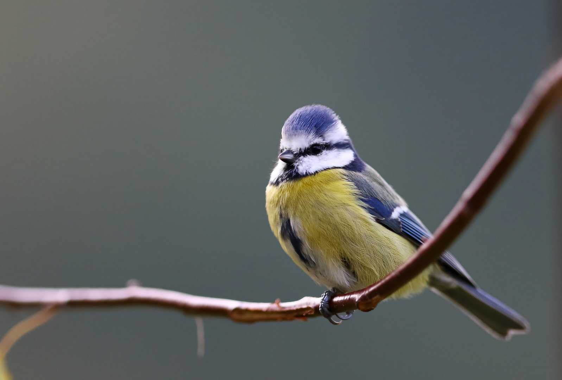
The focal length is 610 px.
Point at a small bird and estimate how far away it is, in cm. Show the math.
Position in the image: (358, 223)
Endpoints: (279, 156), (509, 338)
Size in the image = sqrt((509 - 279)^2 + (338 - 156)^2) = 293 px
Actual size ≈ 10.0 cm
Distance from the camera = focal length * actual size / size in the image = 610 * 10.0 / 293 = 20.8 cm
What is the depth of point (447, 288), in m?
0.25
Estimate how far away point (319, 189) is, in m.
0.21
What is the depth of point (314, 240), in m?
0.20
